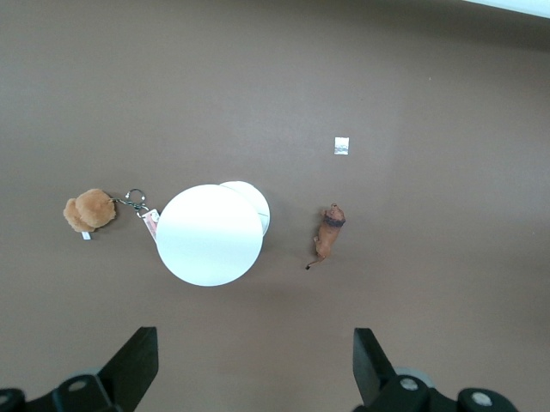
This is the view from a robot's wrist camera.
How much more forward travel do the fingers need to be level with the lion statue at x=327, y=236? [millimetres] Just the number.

393

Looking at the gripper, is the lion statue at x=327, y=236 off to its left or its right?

right

